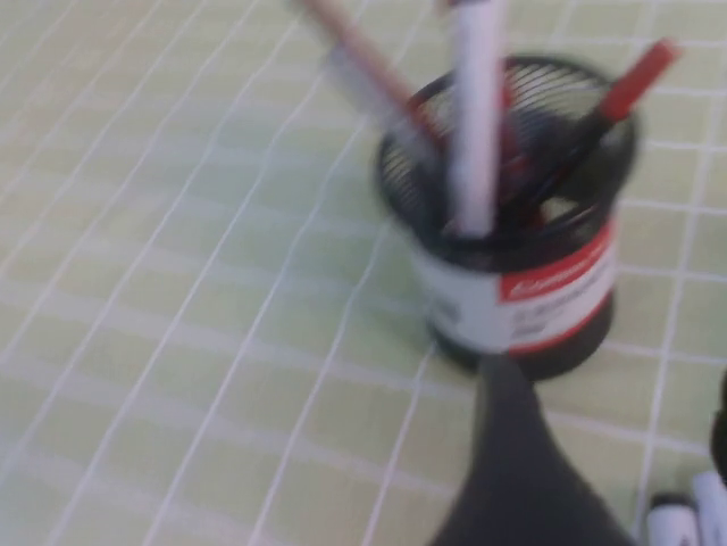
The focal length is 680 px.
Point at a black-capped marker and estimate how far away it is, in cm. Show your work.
Pixel: (673, 523)
Endpoints: (648, 519), (696, 519)
Size in pixels = 696 - 648 = 48 px
Physical size ≈ 1.6 cm
Distance from the camera = focal length × physical size / size in pixels = 680 × 1.6 / 48 = 22.7 cm
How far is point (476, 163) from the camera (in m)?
0.247
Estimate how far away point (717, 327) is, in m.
0.286
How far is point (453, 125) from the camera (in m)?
0.251
